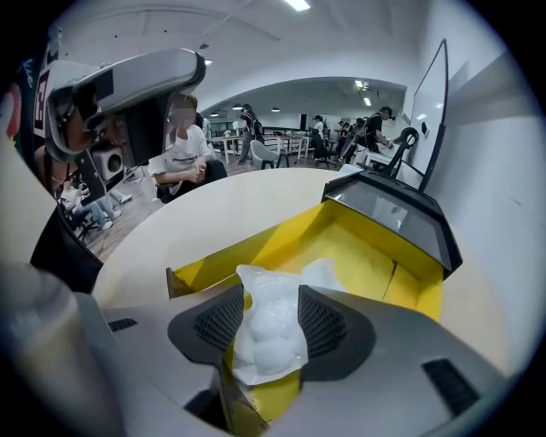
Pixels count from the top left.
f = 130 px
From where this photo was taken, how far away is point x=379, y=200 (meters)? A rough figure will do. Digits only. 0.19
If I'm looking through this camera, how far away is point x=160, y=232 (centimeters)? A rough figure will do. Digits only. 22
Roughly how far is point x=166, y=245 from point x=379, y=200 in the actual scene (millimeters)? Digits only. 395
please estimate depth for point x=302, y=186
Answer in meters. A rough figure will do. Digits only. 0.39
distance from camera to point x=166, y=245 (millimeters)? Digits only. 200
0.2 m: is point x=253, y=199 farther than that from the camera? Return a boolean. True
